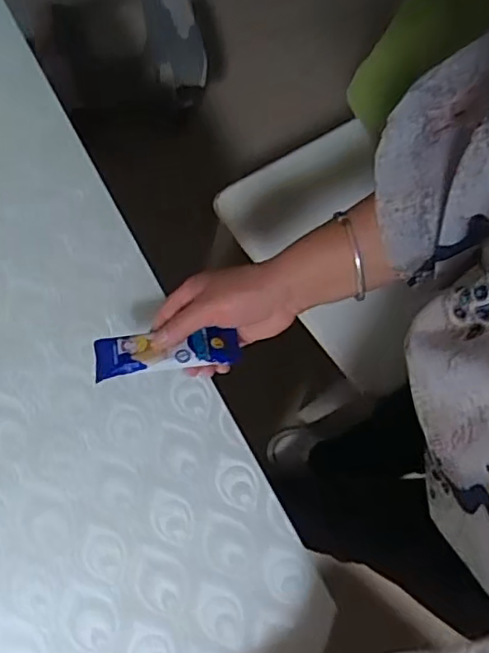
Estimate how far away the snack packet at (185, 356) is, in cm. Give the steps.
Endpoints: (94, 362), (240, 345)
True span ≈ 12.1 cm
Span in the image = √((240 - 94)² + (362 - 345)²) = 147 px
Focal length ≈ 600 px
Distance from the camera = focal length × true span / span in the image = 600 × 12.1 / 147 = 49.4 cm
